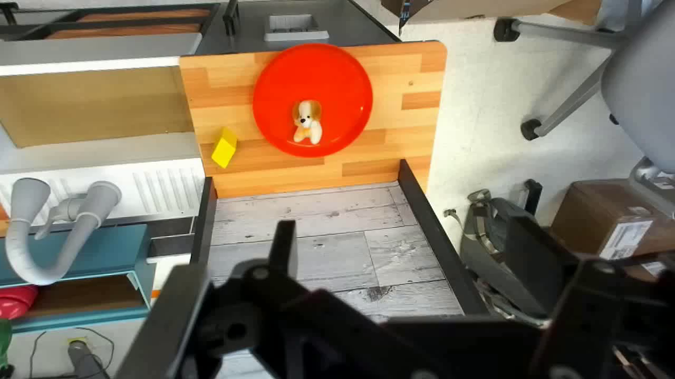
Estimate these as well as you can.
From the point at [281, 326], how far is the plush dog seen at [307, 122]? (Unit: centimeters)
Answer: 49.2 centimeters
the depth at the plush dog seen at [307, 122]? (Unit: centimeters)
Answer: 56.9 centimeters
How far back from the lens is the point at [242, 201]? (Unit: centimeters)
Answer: 66.8 centimeters
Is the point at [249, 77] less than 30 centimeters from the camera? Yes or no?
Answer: no
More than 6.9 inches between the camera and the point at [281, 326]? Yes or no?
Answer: no
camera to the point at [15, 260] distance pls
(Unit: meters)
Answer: 0.434 meters
